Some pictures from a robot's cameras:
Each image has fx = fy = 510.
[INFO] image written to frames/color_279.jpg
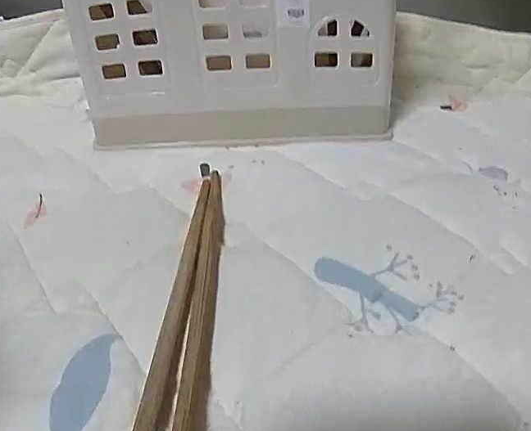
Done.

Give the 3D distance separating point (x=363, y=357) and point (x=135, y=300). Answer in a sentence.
In the real scene, point (x=363, y=357) and point (x=135, y=300) are separated by 8.9 cm, point to point.

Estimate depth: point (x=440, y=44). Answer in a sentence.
From the viewpoint of this photo, point (x=440, y=44) is 38.5 cm away.

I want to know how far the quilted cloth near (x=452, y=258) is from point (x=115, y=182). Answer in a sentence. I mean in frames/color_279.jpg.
The quilted cloth near (x=452, y=258) and point (x=115, y=182) sit about 17.9 cm from each other.

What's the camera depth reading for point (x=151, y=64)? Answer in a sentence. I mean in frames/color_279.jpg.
The camera sees point (x=151, y=64) at a depth of 28.5 cm.

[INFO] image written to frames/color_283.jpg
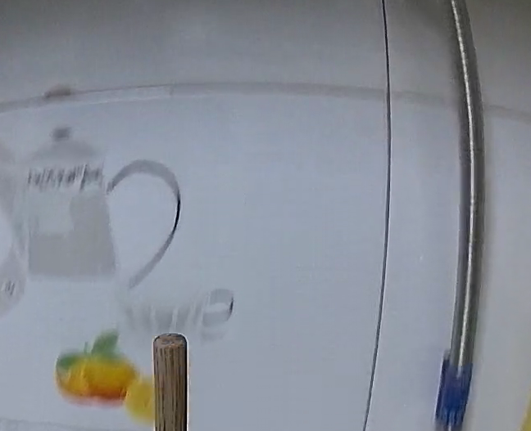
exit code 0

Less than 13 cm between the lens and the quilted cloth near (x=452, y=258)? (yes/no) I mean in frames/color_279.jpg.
No.

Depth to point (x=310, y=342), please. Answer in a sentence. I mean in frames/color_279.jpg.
Point (x=310, y=342) has a depth from the camera of 17.2 cm.

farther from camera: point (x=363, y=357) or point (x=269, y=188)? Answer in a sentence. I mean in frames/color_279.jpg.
Comparing point (x=363, y=357) with point (x=269, y=188), the object at greater depth is point (x=269, y=188).

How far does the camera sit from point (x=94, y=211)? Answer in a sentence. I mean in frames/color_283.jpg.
Point (x=94, y=211) sits 32.6 cm from the camera.

